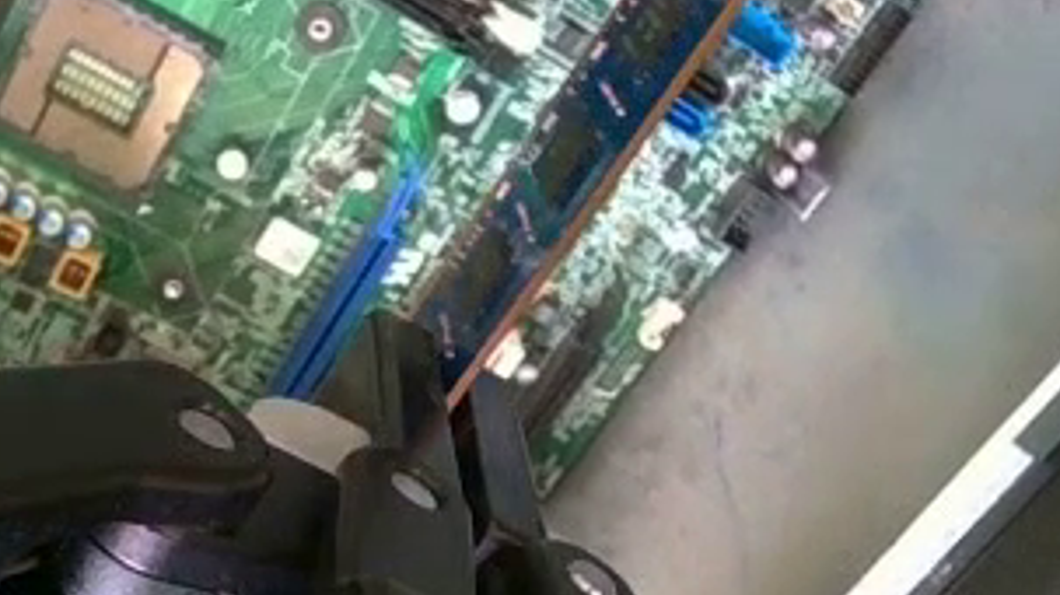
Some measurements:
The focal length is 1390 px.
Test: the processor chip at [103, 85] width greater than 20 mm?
Yes
